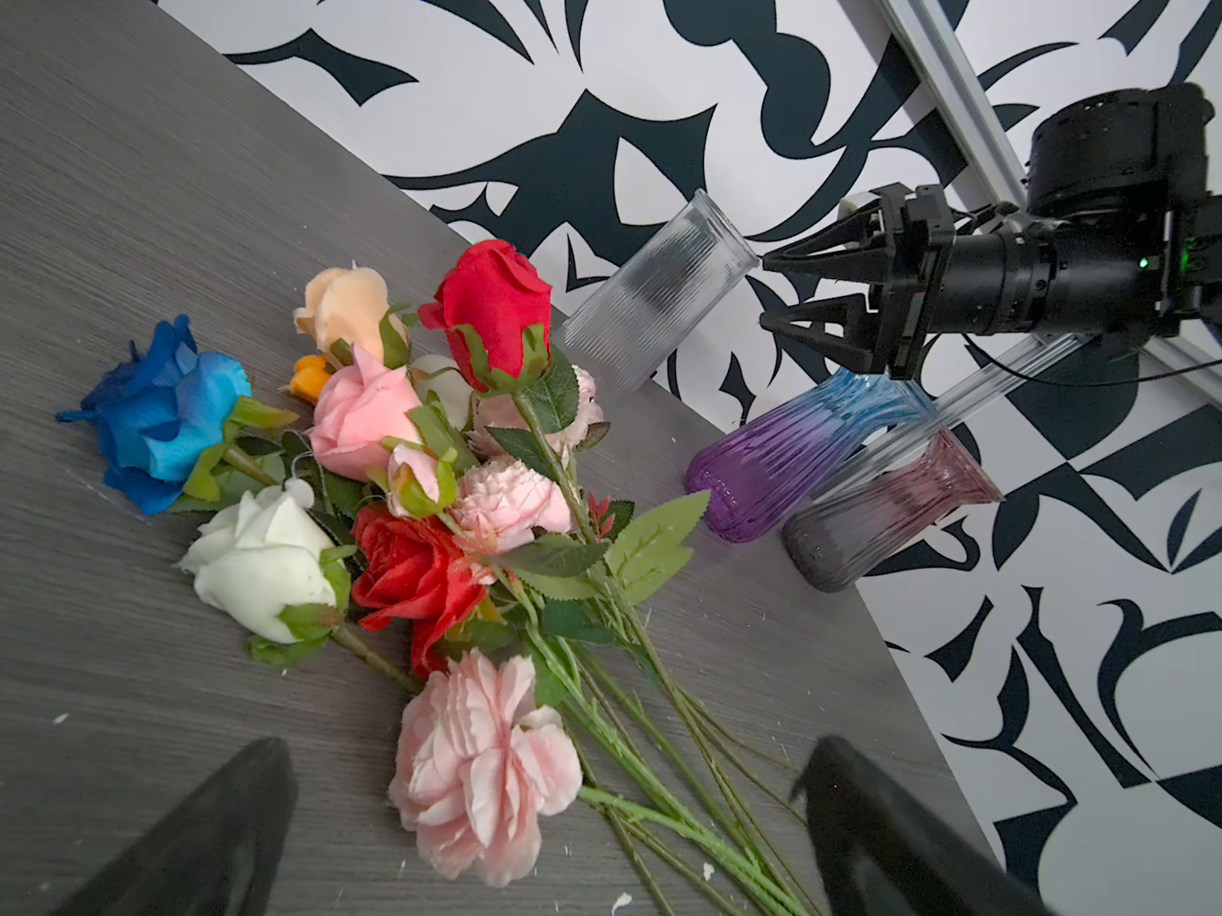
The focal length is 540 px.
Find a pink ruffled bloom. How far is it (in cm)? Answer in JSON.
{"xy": [483, 780], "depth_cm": 19.8}
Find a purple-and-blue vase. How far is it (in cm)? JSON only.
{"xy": [778, 453], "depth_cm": 54.0}
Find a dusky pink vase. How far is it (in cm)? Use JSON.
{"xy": [895, 511], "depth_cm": 63.3}
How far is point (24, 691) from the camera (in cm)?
17.0
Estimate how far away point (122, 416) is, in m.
0.191
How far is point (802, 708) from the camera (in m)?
0.490
